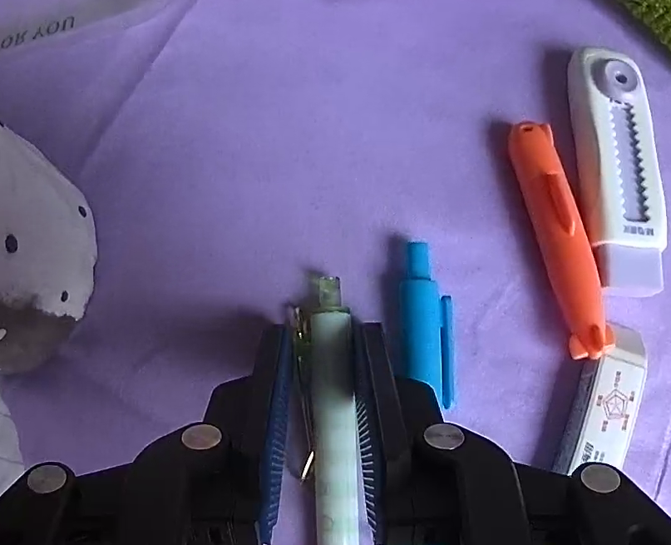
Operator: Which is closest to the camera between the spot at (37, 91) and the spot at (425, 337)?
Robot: The spot at (425, 337) is nearer.
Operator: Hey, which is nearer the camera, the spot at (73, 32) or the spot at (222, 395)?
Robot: The spot at (222, 395), it seems.
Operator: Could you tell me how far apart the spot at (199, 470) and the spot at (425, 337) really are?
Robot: Roughly 2.6 inches.
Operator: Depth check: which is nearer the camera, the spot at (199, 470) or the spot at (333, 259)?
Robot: the spot at (199, 470)
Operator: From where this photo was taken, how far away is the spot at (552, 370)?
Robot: The camera is 5.0 inches from the spot at (552, 370).
